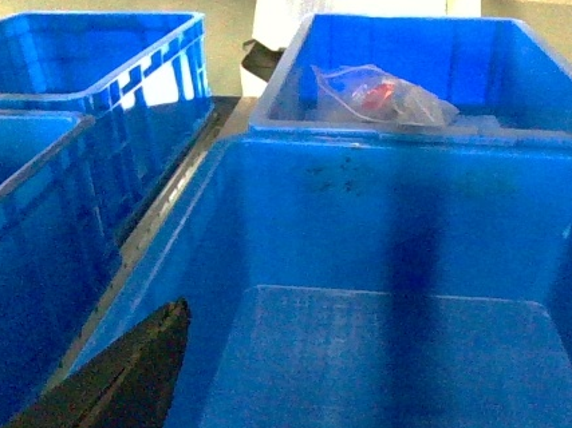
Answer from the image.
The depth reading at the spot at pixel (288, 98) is 60.5 cm.
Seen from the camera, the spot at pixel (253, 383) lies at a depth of 44.0 cm.
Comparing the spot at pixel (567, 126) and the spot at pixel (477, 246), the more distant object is the spot at pixel (567, 126).
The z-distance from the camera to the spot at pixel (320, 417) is 41.1 cm.
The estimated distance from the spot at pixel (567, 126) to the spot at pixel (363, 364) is 35.8 cm.
